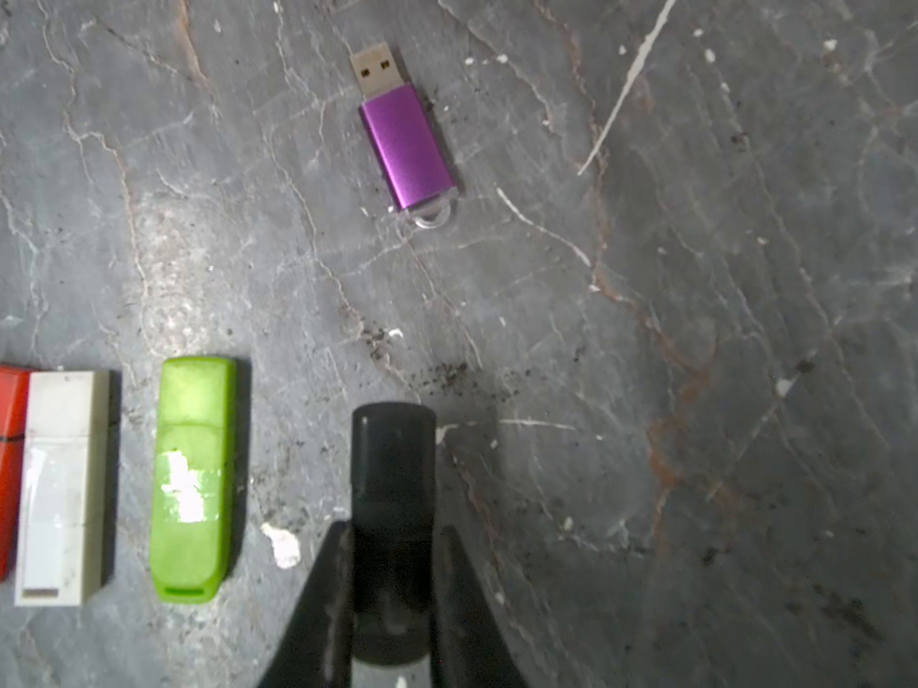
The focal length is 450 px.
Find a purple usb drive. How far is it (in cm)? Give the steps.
Position in the image: (422, 184)
Edge pixels: (367, 49), (438, 225)
Apparent span = sqrt((438 - 367)**2 + (225 - 49)**2) = 190 px
Physical span ~ 5.1 cm
Distance from the camera = focal length * physical span / apparent span = 450 * 5.1 / 190 = 12.1 cm
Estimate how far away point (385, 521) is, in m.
0.089
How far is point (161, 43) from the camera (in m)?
0.137
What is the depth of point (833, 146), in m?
0.129
